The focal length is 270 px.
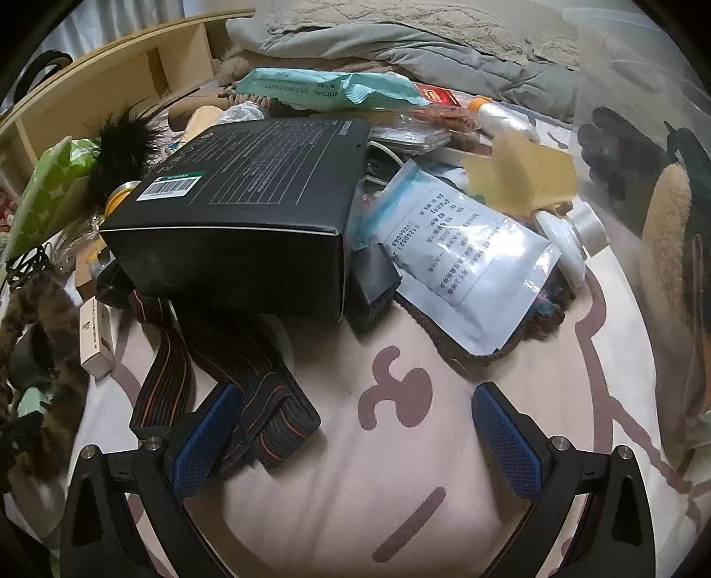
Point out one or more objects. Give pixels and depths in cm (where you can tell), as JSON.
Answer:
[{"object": "white printed pouch", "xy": [462, 262], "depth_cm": 11.3}, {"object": "black box", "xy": [249, 208], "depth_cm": 7.1}, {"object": "clear plastic bin", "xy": [644, 177]}, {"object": "black striped strap", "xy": [249, 391], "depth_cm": 9.9}]

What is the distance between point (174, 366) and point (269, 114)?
20.7 centimetres

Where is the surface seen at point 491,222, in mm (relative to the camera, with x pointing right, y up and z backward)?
(62, 39, -114)

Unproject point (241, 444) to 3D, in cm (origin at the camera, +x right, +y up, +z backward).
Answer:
(-4.4, -5.2, -8.8)

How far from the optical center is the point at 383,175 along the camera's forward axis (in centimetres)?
14.5

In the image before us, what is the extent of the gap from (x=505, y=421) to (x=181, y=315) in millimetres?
142

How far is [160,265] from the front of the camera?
0.081m

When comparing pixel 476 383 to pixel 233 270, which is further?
pixel 476 383

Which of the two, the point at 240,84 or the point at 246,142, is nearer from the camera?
the point at 246,142

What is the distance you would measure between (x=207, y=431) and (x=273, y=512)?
0.039 metres

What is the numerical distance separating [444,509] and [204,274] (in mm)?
118

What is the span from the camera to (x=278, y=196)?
74mm

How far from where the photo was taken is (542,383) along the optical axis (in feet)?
0.328

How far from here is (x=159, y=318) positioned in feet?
0.374

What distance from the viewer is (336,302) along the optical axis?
8.9 centimetres

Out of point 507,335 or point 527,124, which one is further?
point 527,124

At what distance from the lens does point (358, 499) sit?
79mm

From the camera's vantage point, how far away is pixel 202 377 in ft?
0.353
